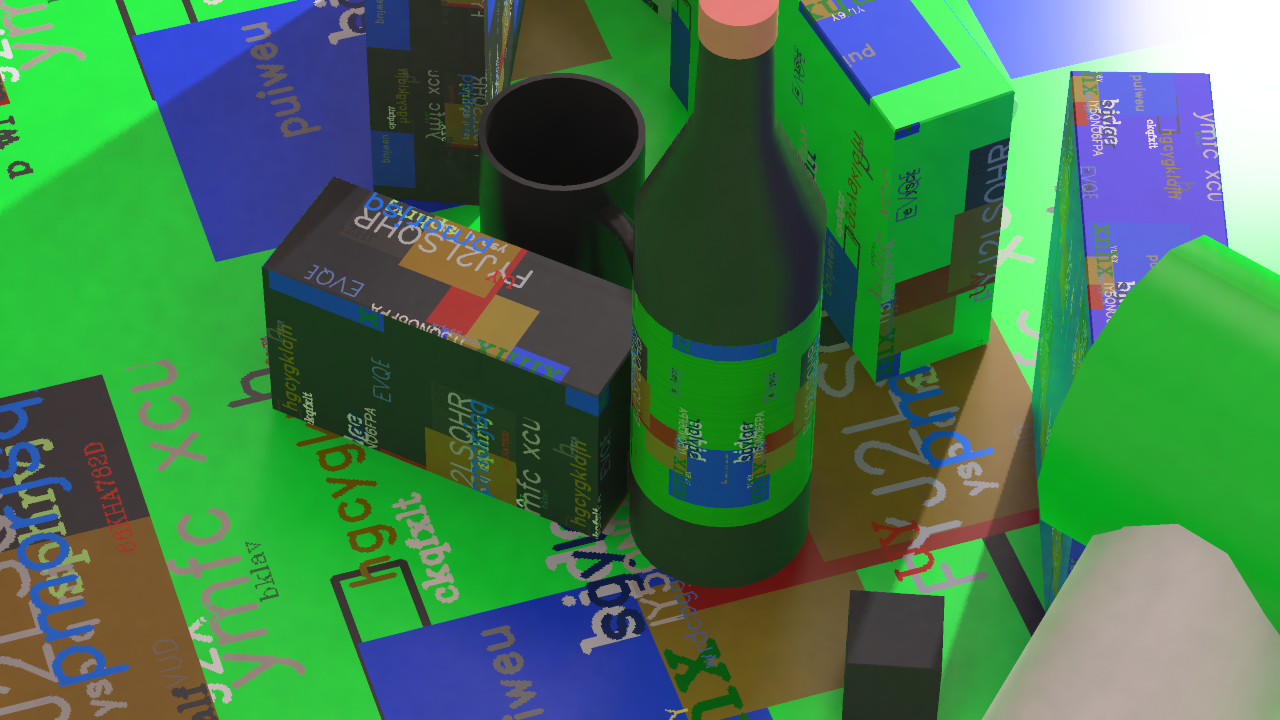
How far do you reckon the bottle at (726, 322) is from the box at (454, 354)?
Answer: 0.15 m
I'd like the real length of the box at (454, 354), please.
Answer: 0.17 m
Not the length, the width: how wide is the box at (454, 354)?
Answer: 0.11 m
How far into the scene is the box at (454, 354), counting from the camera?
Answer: 1.79 m
